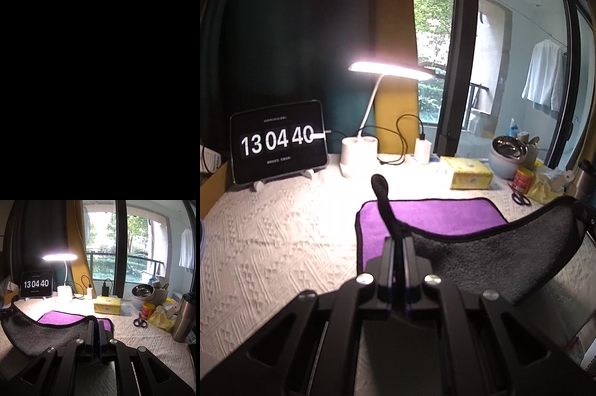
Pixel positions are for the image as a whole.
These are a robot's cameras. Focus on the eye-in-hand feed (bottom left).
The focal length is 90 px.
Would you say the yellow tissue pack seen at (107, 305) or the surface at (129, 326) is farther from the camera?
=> the yellow tissue pack seen at (107, 305)
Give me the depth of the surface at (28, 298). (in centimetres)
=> about 48.9 centimetres
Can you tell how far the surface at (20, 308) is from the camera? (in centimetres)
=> about 38.5 centimetres
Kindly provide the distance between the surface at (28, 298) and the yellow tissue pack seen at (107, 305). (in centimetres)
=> about 50.7 centimetres
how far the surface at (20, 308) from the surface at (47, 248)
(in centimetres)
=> about 41.2 centimetres
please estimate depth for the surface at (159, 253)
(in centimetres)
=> about 183.4 centimetres
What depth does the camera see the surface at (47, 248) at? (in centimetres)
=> about 48.2 centimetres
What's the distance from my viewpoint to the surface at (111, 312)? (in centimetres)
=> about 40.5 centimetres
